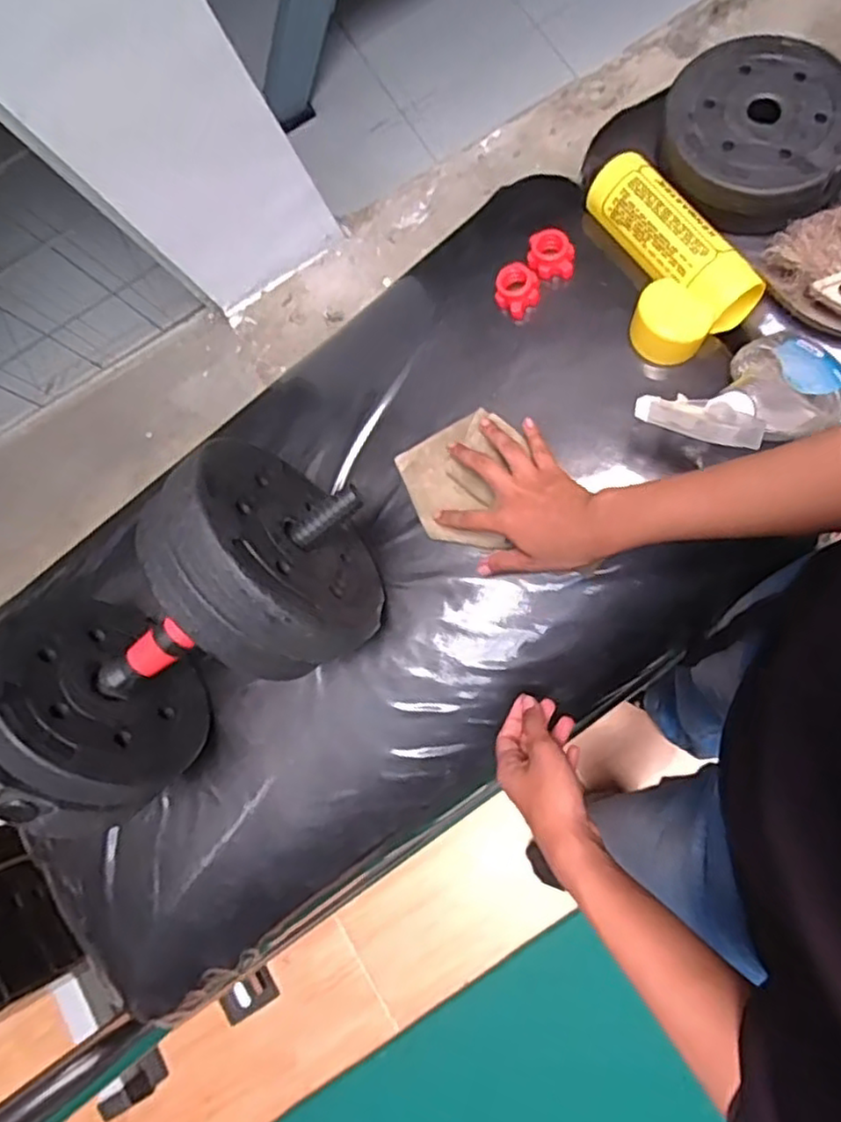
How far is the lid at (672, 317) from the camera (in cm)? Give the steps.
Endpoints: (689, 290), (643, 360)
Physical size ≈ 7.4 cm
Size in pixels = √((689 − 643)² + (360 − 290)²) = 84 px
Focal length ≈ 700 px
Distance = focal length × physical size / size in pixels = 700 × 7.4 / 84 = 61.7 cm
